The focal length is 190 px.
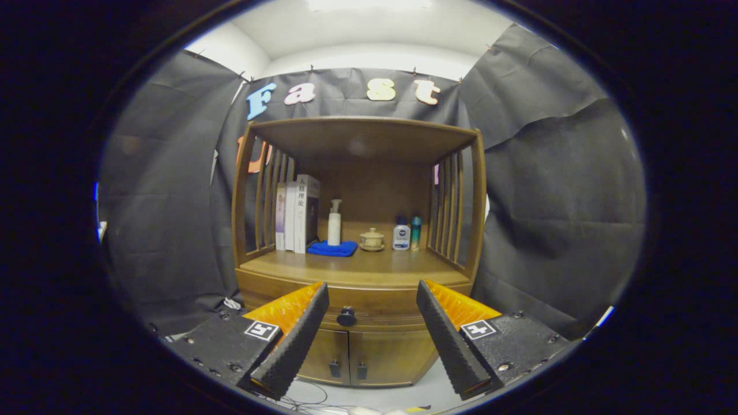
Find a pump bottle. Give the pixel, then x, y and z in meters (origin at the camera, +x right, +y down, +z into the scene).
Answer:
(334, 223), at (-0.137, 0.053, 0.635)

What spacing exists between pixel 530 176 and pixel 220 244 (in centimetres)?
176.9

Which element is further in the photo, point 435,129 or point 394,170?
point 394,170

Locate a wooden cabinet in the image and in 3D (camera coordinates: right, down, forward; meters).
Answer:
(357, 276), at (-0.036, 0.167, 0.383)

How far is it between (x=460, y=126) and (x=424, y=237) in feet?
2.876

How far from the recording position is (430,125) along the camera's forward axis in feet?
1.133

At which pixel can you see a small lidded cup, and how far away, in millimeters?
(372, 240), 607 millimeters

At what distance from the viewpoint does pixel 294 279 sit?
33.5 centimetres

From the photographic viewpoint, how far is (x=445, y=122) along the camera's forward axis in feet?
3.238

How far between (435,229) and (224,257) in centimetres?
130.6

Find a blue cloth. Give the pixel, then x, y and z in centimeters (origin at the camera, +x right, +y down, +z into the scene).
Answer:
(332, 248), at (-12.5, 13.1, 53.7)

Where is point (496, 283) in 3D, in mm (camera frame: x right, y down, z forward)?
(612, 421, 704)

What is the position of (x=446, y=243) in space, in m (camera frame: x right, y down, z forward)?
(0.220, 0.115, 0.527)

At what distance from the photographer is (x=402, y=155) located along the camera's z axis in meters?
0.573

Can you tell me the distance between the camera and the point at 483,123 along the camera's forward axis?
2.651ft

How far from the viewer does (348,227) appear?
0.680 metres

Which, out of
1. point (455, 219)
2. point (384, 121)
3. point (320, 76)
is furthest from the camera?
point (320, 76)

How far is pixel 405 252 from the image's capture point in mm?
608

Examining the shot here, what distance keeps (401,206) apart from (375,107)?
0.799 meters

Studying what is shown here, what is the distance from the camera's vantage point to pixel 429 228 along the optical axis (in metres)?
0.669

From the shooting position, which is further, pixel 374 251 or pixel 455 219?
pixel 374 251

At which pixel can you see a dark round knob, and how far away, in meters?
(347, 316), 0.292 meters
